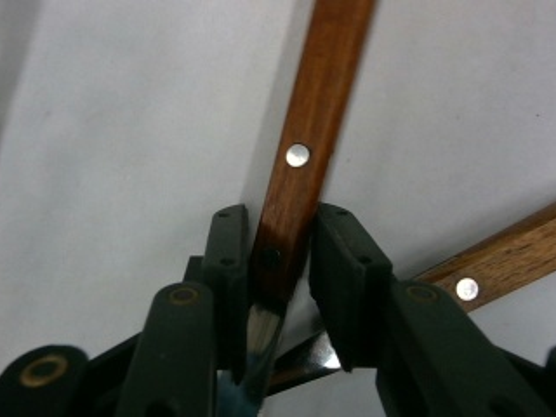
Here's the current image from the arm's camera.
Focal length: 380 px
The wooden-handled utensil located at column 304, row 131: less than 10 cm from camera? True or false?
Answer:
true
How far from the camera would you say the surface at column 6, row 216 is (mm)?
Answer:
The depth is 104 mm.
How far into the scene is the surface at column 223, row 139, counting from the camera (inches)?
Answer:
About 4.2 in from the camera.
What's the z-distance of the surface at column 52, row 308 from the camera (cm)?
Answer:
Approximately 10.6 cm.
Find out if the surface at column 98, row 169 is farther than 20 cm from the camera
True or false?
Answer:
false
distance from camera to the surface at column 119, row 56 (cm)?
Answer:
Depth: 10.4 cm.
